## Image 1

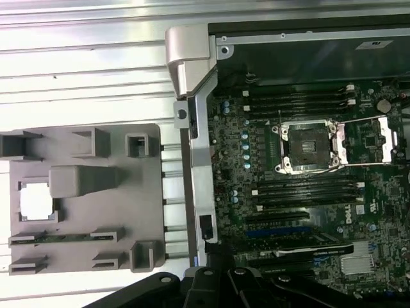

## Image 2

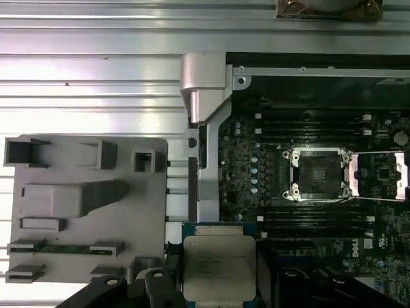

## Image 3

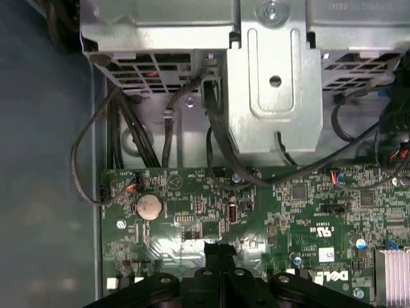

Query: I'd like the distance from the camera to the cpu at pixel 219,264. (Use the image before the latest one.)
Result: 14.9 centimetres.
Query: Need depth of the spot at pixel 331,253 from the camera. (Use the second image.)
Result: 34.7 centimetres.
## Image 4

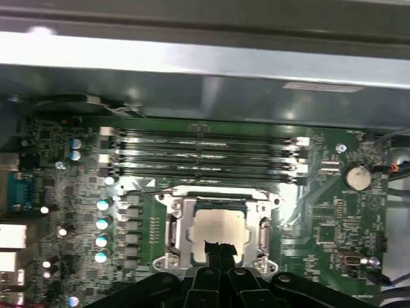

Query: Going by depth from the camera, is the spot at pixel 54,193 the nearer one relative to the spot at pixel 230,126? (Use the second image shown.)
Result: Yes.
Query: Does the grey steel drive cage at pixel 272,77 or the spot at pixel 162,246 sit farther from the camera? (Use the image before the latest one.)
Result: The spot at pixel 162,246.
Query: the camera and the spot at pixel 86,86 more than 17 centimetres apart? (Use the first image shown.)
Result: Yes.
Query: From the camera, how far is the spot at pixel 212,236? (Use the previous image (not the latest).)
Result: 20.9 centimetres.
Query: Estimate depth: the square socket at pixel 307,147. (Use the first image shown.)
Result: 36.0 centimetres.
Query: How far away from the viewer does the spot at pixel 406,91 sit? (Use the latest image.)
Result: 6.1 centimetres.
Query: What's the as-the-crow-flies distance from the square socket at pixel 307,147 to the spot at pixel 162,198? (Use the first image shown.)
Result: 22.1 centimetres.
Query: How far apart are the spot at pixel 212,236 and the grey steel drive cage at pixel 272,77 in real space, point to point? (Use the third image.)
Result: 13.5 centimetres.
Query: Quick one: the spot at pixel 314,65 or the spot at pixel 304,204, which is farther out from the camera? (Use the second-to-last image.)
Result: The spot at pixel 304,204.
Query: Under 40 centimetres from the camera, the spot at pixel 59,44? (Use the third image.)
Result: Yes.
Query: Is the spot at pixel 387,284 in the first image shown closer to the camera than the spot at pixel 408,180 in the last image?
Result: No.
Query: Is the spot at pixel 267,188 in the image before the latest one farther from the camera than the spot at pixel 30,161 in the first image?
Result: No.
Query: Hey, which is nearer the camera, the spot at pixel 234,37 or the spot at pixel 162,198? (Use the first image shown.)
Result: The spot at pixel 234,37.
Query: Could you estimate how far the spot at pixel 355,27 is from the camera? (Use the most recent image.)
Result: 5.7 centimetres.
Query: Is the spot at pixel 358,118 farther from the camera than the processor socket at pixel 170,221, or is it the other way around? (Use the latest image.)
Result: The processor socket at pixel 170,221.
